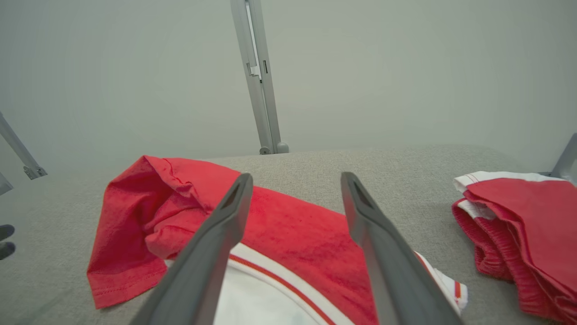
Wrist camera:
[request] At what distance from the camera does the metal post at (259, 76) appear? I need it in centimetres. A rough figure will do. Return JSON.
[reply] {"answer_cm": 64}
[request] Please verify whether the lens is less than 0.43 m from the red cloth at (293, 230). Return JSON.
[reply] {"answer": true}
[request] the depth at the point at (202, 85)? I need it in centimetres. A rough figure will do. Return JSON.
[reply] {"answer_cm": 66}
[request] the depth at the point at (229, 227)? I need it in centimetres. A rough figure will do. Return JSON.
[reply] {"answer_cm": 8}
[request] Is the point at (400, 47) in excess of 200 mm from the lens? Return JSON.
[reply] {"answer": true}
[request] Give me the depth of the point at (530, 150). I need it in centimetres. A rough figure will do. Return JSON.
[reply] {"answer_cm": 66}
